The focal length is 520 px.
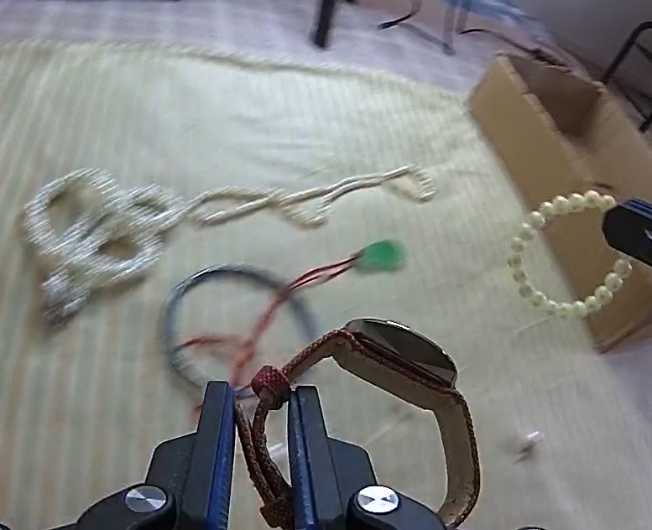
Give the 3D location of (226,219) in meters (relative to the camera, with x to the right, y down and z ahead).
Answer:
(-0.052, -0.024, 0.269)

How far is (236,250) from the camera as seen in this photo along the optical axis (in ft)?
0.850

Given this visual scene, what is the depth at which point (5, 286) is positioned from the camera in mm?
198

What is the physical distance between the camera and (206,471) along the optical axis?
8.1 centimetres

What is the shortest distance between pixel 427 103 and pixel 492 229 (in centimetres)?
13.5

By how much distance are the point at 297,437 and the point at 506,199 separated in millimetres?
321

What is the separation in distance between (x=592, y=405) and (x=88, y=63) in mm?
397

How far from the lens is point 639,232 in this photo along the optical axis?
0.580ft

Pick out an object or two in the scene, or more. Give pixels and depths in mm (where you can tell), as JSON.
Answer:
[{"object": "cardboard box", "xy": [574, 159]}, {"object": "wristwatch", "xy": [391, 365], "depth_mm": 120}]

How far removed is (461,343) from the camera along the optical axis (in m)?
0.273

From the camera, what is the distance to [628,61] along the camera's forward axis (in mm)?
1950

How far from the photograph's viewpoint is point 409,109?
40.4 centimetres

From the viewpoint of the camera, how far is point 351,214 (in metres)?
0.302

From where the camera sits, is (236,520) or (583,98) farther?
(583,98)

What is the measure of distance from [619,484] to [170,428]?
25.7 centimetres

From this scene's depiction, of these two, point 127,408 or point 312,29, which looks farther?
point 312,29

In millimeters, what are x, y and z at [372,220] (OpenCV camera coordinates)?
(28, -26, 306)

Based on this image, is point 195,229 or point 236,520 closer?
point 236,520
